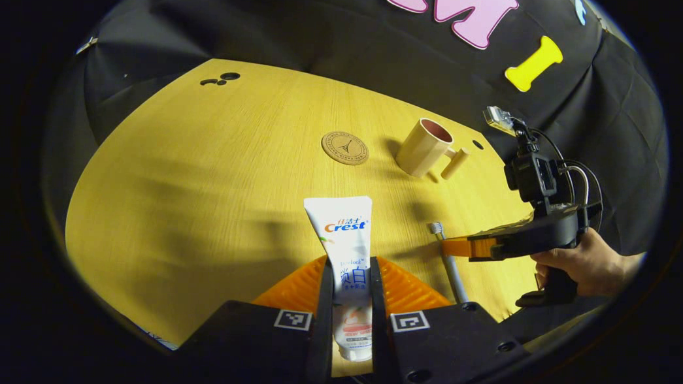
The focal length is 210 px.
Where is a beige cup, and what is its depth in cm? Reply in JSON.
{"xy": [426, 145], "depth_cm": 35.9}
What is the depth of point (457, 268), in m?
0.26
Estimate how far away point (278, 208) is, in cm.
25.5
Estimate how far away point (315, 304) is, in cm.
7.8
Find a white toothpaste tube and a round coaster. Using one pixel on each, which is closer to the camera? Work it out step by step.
White toothpaste tube: at (339, 215), depth ≈ 10.8 cm
Round coaster: at (342, 145), depth ≈ 39.8 cm
Depths: 10.8 < 39.8
Answer: white toothpaste tube
